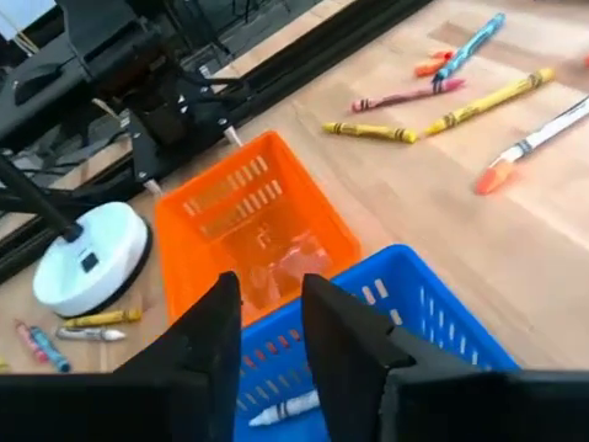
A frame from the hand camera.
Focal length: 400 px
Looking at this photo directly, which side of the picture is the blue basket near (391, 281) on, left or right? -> right
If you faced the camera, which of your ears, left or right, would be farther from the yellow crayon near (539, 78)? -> right
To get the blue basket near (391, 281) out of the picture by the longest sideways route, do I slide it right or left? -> left
